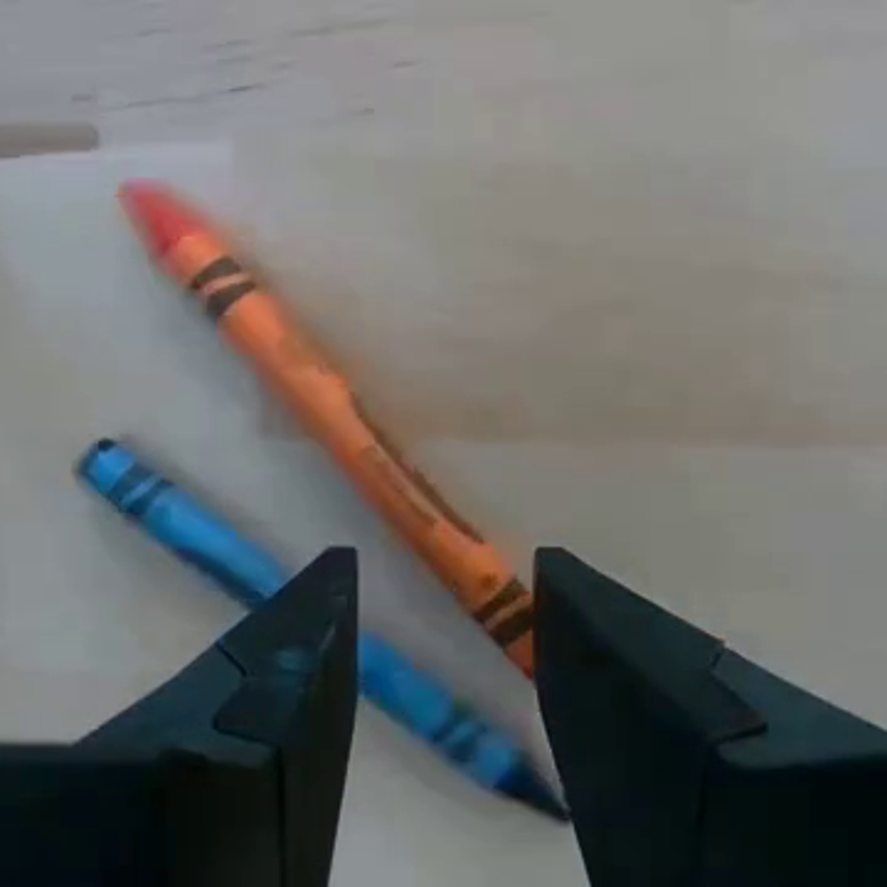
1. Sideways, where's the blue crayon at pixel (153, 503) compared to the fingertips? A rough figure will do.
5 centimetres left or so.
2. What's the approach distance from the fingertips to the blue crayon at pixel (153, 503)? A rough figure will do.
About 2 centimetres.
